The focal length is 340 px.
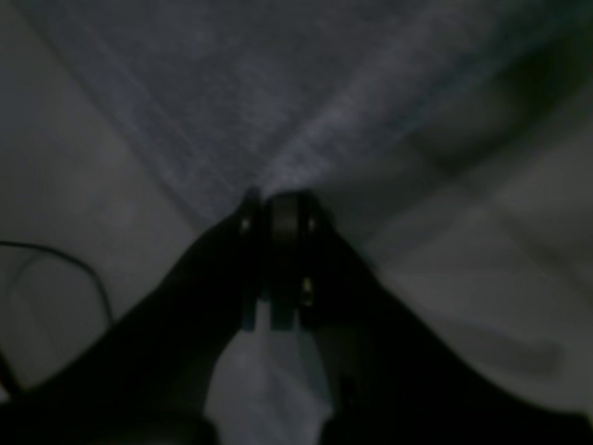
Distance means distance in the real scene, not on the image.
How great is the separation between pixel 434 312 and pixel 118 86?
0.150 metres

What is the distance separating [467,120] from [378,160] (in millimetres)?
23

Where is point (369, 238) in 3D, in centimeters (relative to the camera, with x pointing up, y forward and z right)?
(-0.5, 10.3, 2.2)

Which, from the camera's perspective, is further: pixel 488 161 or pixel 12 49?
pixel 12 49

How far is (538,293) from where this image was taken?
0.281 feet

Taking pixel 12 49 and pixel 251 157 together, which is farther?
pixel 12 49

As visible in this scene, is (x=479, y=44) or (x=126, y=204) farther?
(x=126, y=204)

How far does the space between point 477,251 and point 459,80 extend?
0.043 metres

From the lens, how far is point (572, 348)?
85 millimetres

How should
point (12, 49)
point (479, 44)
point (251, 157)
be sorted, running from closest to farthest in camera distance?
1. point (479, 44)
2. point (251, 157)
3. point (12, 49)

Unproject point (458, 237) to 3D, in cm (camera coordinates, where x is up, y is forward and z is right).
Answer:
(-0.4, 9.1, 4.3)

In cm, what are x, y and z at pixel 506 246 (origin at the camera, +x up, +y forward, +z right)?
(-0.6, 8.6, 5.2)

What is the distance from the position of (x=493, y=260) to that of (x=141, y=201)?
139mm

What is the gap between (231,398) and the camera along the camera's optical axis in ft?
0.519

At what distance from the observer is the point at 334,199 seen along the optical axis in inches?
4.15

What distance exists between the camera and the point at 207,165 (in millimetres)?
127

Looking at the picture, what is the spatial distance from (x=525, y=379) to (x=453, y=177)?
0.188 feet

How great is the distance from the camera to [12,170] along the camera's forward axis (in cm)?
21.2

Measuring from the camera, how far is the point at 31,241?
227mm

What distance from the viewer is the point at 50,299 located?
234 mm

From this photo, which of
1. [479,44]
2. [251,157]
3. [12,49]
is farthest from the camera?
[12,49]

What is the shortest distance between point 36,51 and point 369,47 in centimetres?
17.4

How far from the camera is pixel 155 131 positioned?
13.6cm
